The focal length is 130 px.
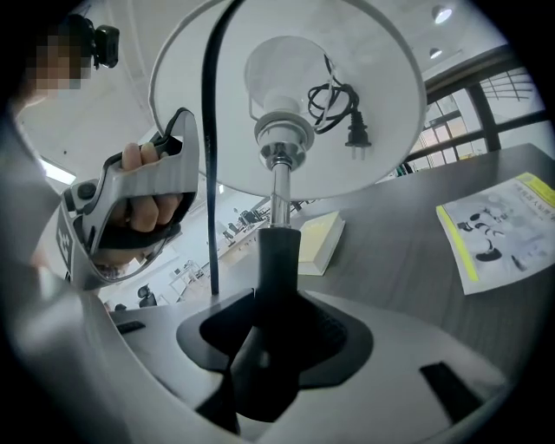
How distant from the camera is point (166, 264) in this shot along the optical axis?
353.7 centimetres

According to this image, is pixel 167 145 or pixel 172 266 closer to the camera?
pixel 167 145

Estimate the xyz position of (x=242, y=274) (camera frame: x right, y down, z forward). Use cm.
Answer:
(-16.8, 25.0, 58.4)

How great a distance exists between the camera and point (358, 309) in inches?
6.29

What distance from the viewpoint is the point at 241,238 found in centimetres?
175.2

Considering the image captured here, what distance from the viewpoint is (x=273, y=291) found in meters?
0.080

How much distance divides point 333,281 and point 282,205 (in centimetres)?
22.8

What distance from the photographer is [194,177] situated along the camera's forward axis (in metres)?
0.097

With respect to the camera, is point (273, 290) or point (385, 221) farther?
point (385, 221)

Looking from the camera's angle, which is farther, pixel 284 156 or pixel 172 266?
pixel 172 266

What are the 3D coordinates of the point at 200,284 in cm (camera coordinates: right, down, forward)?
(-265.1, 217.5, 387.1)

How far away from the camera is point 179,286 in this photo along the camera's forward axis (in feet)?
11.850

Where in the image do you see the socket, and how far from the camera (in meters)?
[282,130], 0.096 meters

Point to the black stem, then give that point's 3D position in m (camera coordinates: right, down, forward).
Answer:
(276, 259), at (-0.001, 0.025, 0.083)

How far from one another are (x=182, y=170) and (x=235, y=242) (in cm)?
175.6

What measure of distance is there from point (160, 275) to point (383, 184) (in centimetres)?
546.3

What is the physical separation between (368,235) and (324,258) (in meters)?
0.125

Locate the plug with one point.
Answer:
(354,133)

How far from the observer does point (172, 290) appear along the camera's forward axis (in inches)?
130.94

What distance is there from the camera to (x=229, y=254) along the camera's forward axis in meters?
1.620
